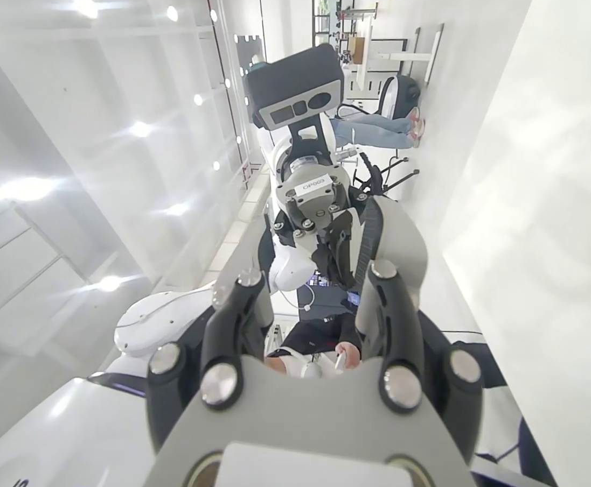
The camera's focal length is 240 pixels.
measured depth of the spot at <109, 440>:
0.323 m.
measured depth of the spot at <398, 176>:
2.819 m.
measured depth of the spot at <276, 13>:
5.070 m.
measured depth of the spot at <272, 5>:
5.010 m.
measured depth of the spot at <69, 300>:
3.818 m.
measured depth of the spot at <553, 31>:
0.216 m.
